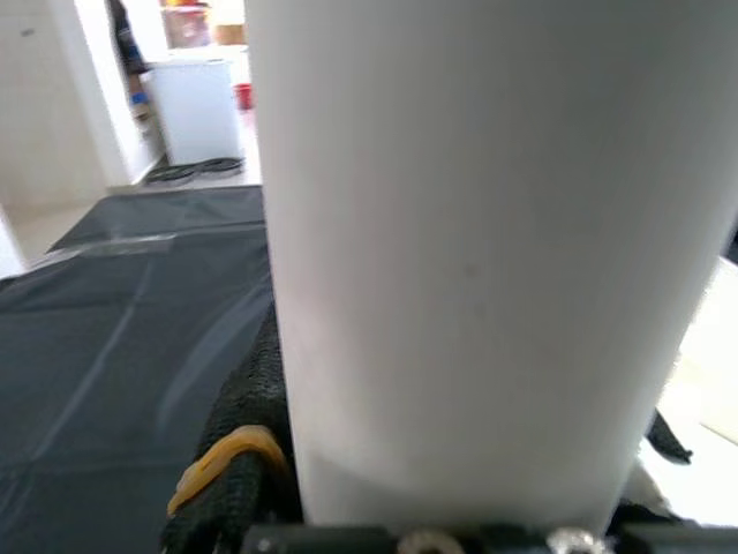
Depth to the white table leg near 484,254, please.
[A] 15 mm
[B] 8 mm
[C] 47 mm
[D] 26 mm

C

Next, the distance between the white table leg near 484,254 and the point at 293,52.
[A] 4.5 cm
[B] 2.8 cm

B

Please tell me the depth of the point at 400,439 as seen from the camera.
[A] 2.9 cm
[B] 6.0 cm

B

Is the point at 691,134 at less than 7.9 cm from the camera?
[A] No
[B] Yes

B

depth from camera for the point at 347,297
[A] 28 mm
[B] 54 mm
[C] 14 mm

B

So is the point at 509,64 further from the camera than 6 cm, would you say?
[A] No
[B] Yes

A

